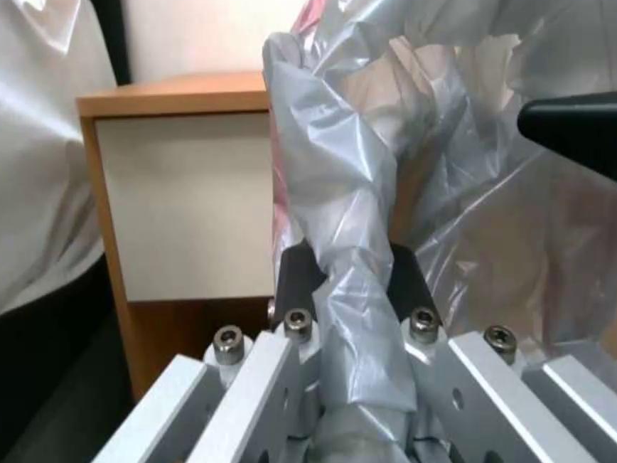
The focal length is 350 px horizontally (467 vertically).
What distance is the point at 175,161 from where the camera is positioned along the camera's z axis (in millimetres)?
332

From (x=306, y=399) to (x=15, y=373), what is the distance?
0.385 metres

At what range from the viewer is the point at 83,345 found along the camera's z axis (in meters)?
0.464

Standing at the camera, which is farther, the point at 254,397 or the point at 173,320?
the point at 173,320

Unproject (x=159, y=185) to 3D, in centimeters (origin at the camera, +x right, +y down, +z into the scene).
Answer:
(-14.5, -3.3, 33.8)

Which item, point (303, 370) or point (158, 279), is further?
point (158, 279)

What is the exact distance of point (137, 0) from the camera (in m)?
0.590

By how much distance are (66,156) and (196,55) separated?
0.297 metres

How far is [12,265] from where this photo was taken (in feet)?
1.013

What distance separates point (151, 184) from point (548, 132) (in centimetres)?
32.1

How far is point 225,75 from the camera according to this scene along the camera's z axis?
59.0 centimetres

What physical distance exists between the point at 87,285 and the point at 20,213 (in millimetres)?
158

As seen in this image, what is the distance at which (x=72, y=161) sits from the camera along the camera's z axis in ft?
1.295

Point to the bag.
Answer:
(337, 162)

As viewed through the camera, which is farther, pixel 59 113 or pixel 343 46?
pixel 59 113

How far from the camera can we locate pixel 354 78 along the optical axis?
0.128m

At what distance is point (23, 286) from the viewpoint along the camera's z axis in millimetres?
324

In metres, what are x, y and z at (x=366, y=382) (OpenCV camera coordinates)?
(0.015, 0.029, 0.088)
